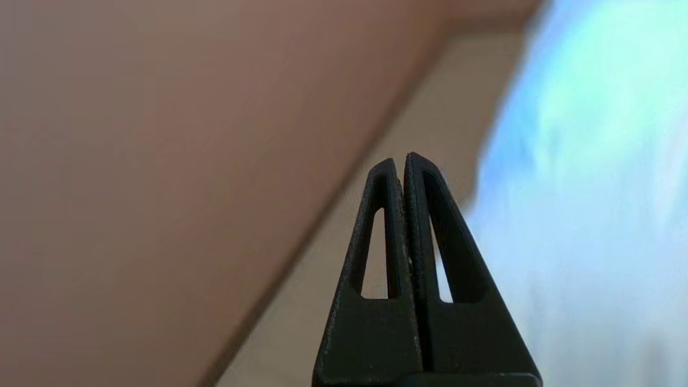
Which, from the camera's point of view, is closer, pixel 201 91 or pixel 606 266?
pixel 606 266

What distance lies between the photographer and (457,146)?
4.890ft

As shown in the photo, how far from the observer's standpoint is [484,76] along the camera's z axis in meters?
1.728

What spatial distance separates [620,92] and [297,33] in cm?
105.9

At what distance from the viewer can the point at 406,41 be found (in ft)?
5.705

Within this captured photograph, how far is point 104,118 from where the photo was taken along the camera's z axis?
817 millimetres

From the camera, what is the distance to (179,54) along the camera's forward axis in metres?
0.950

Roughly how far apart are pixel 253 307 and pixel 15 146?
658 millimetres

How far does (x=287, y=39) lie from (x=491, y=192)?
1.006 m

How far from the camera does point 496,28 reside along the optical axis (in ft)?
5.684

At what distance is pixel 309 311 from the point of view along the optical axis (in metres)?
1.102

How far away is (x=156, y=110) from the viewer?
908mm

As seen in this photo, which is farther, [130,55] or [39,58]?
[130,55]

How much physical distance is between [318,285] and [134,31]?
732mm

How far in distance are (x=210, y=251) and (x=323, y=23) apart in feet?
2.709

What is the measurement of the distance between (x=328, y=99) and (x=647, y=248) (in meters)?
1.237

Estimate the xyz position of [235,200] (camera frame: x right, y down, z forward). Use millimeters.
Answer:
(-274, 16, 1102)

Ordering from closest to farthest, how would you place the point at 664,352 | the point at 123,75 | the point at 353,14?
the point at 664,352 < the point at 123,75 < the point at 353,14

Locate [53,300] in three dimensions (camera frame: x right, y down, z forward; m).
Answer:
(-0.504, 0.186, 0.763)

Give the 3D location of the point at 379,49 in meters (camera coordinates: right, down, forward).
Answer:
(0.142, -0.565, 1.653)

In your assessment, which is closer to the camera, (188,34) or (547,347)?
(547,347)

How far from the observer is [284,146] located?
1257mm

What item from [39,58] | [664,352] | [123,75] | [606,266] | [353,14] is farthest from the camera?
[353,14]
